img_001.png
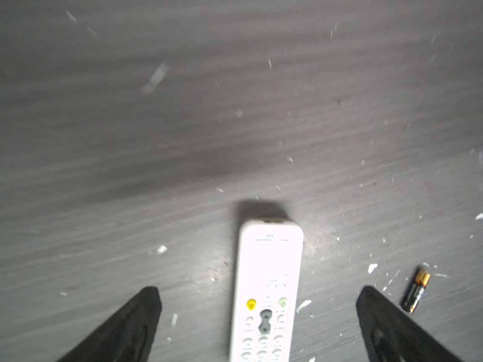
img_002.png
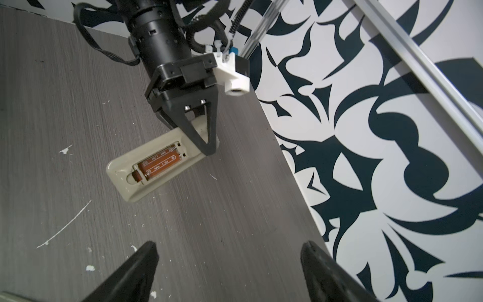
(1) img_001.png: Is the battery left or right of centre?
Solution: right
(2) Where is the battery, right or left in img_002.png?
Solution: left
